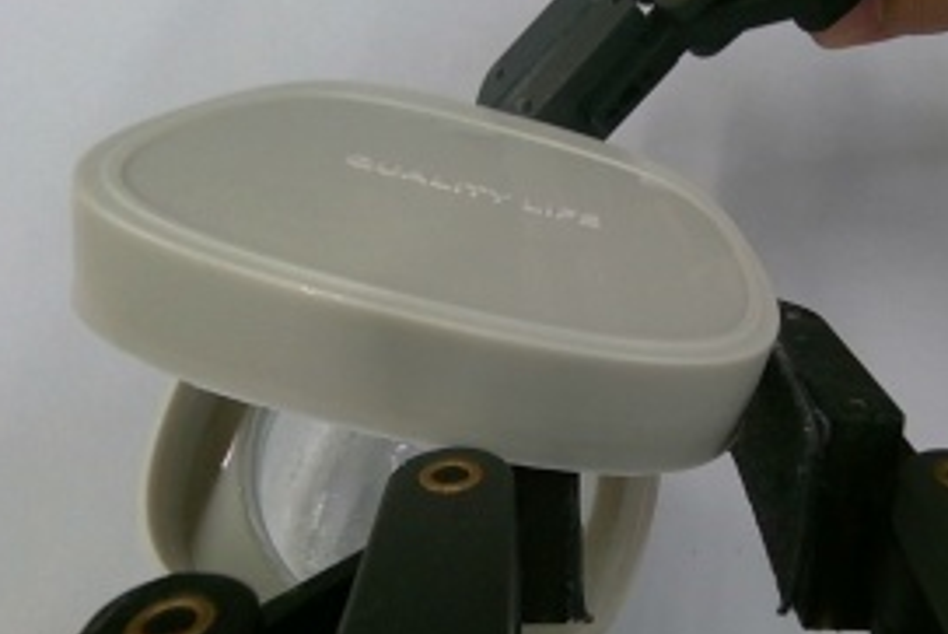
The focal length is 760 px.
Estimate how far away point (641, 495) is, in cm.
10.8
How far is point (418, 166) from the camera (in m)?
0.104
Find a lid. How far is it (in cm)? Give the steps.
Location: (498, 327)
Opposite edges: (77, 192), (766, 346)
Size in the image = sqrt((766 - 77)^2 + (346 - 192)^2) = 706 px
Physical size: about 7.6 cm
Distance = focal length * physical size / size in the image = 760 * 7.6 / 706 = 8.2 cm
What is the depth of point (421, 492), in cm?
7.3
